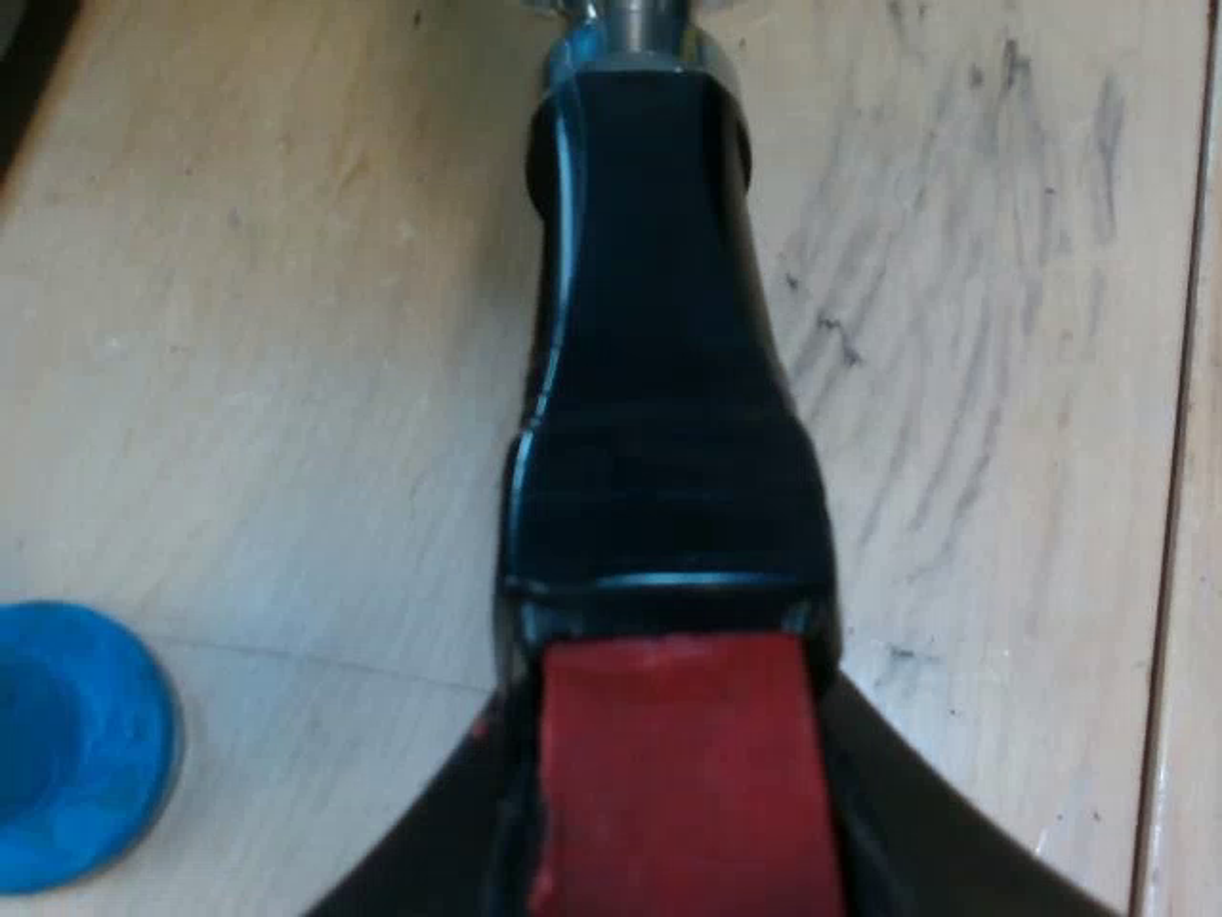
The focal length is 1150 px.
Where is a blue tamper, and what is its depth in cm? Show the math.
Location: (67, 746)
Edge pixels: (90, 610), (90, 874)
Apparent size = 874 - 610 = 264 px
Physical size ≈ 4.4 cm
Distance from the camera = focal length · physical size / apparent size = 1150 · 4.4 / 264 = 19.2 cm
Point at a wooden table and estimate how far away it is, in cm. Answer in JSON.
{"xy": [287, 344], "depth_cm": 23.7}
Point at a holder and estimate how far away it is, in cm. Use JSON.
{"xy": [650, 383], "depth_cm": 10.6}
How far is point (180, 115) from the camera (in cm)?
25.5
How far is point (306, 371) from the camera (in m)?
0.23
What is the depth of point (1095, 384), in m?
0.23
